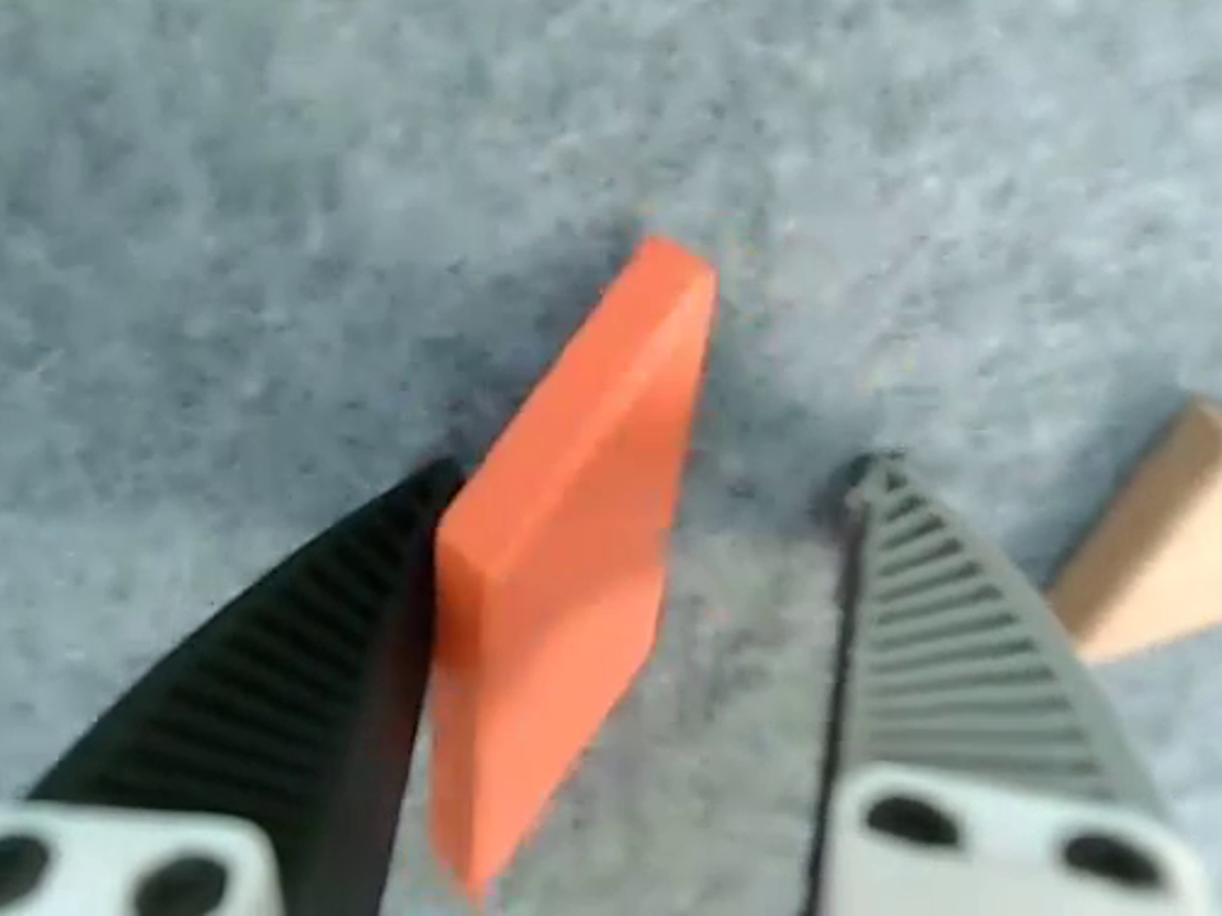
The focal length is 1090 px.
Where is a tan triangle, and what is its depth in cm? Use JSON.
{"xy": [1184, 533], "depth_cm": 11.0}
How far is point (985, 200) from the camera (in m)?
0.10
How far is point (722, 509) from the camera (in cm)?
11.7
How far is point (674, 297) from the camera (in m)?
0.10
